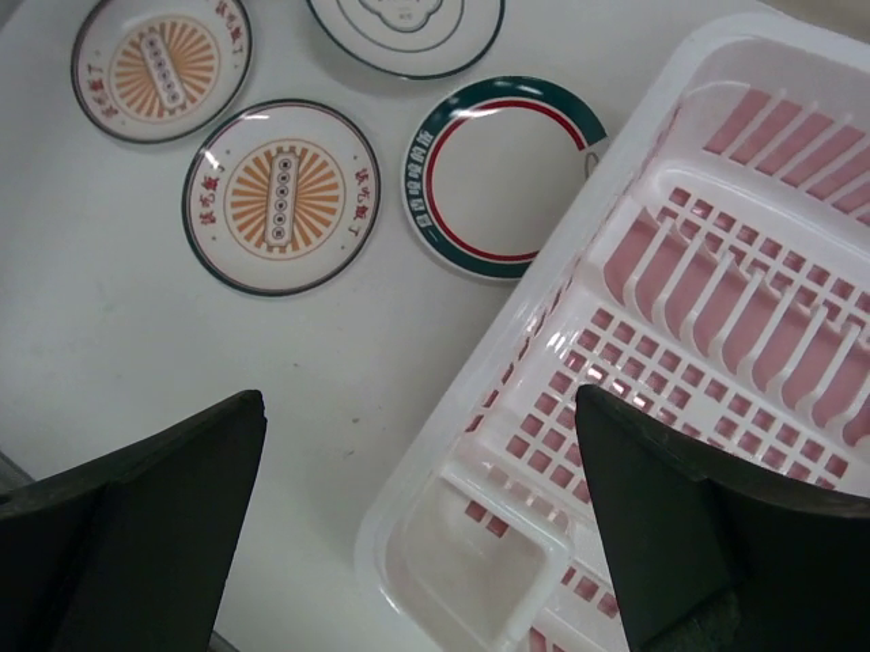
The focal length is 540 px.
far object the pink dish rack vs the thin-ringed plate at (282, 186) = The thin-ringed plate
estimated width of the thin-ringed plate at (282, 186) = 17.6 cm
